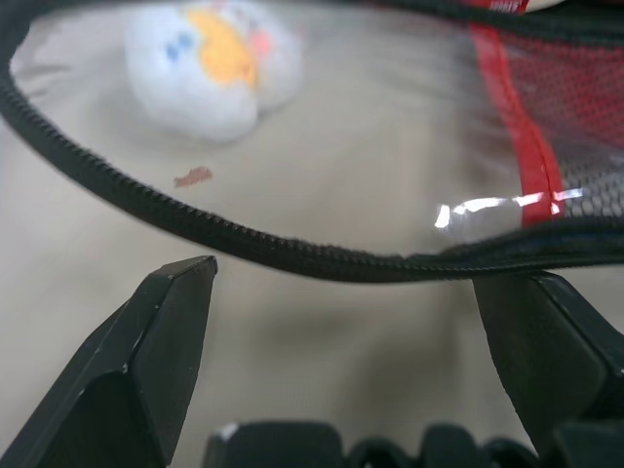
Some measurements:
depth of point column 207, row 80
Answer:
Roughly 137 mm
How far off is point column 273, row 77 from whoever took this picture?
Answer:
Roughly 156 mm
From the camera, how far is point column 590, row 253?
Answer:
Roughly 82 mm
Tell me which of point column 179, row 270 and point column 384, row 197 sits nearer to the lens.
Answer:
Point column 179, row 270
